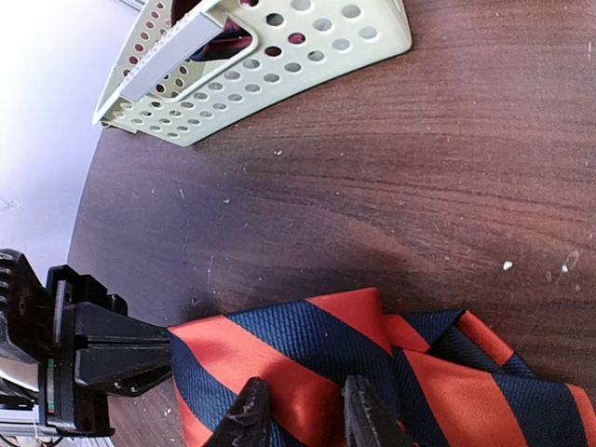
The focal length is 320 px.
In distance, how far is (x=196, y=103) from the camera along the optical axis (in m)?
0.180

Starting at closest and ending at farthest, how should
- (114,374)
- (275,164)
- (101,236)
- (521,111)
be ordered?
1. (521,111)
2. (114,374)
3. (275,164)
4. (101,236)

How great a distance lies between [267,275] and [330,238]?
41 millimetres

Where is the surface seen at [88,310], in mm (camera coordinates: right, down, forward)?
(-115, 48, 139)

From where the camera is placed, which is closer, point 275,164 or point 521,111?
point 521,111

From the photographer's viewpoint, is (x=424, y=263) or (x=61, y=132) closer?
(x=424, y=263)

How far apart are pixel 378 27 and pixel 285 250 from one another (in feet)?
0.378

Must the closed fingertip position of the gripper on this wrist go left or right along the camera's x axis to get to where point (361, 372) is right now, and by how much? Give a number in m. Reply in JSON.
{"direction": "right", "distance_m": 0.017}

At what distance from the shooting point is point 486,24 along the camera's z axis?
11.3cm

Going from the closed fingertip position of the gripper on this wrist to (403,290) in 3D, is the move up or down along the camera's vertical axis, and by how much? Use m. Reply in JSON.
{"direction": "up", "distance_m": 0.028}

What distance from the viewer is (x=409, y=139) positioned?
0.422ft

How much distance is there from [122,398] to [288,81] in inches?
12.26

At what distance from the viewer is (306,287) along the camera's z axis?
144mm

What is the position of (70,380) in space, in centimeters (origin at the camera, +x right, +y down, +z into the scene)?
(-11.7, 8.0, 11.6)

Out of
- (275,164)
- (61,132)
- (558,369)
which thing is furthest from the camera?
(61,132)

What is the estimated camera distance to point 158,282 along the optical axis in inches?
9.07

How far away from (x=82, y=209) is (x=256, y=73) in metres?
0.493

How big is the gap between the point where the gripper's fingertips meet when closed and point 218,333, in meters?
0.036

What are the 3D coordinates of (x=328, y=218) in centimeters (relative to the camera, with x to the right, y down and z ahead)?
(1.2, -0.1, 14.5)

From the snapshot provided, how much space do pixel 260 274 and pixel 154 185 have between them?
0.173m

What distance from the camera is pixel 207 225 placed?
0.667 feet

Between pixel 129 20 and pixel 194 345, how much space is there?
0.764m

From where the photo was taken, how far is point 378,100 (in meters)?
0.143

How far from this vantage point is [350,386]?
8.5cm

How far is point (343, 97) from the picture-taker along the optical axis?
0.514ft

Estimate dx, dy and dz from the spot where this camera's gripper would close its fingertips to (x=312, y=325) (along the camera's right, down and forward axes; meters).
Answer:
(0.001, -0.022, 0.002)

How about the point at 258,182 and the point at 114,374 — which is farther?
the point at 258,182
